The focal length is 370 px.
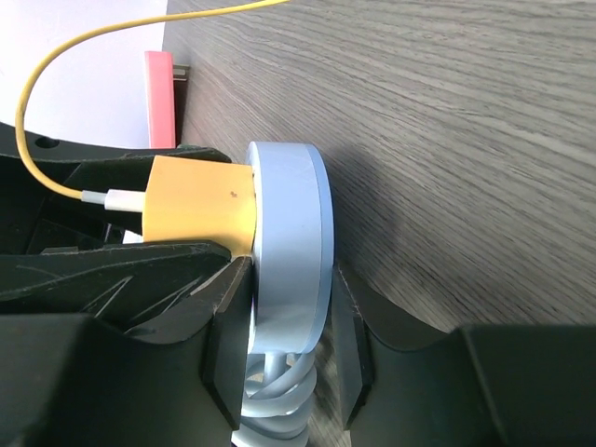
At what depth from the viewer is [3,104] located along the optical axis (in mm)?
567

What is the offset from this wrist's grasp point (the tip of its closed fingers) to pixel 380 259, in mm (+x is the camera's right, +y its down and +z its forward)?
(38, -2, 7)

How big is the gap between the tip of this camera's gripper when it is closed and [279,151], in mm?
48

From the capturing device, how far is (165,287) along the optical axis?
0.483ft

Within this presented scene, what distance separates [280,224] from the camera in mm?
133

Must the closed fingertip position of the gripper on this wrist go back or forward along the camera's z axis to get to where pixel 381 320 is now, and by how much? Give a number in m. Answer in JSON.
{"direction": "back", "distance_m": 0.067}

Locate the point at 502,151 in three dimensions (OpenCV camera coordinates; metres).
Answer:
(0.063, -0.022, 0.112)

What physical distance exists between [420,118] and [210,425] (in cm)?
12.3

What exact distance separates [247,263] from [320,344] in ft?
0.271

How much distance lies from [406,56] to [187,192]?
0.336ft

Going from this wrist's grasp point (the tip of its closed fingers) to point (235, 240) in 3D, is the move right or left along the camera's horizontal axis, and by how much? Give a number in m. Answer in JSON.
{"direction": "left", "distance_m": 0.022}

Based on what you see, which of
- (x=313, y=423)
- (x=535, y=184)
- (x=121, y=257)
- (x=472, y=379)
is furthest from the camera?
(x=313, y=423)

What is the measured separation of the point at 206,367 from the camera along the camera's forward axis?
73 mm

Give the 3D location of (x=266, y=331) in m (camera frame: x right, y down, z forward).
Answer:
(-0.013, 0.042, 0.140)

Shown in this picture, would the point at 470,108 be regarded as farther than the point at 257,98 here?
No

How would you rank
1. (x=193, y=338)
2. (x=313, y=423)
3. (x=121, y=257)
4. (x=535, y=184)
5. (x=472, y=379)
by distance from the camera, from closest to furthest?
(x=472, y=379), (x=193, y=338), (x=535, y=184), (x=121, y=257), (x=313, y=423)

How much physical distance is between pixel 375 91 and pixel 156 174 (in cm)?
10.0

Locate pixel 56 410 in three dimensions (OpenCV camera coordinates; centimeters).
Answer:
(-2.3, 1.7, 3.3)

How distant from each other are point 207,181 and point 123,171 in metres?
0.049

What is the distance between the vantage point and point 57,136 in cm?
62.3

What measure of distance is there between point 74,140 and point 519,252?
720mm

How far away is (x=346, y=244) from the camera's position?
17.6 cm

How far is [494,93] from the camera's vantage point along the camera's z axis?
4.51 inches

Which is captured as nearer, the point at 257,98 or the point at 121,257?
the point at 121,257

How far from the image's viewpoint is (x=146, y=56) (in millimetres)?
403

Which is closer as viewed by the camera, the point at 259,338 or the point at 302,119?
the point at 259,338

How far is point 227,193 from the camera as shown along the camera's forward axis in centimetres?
14.2
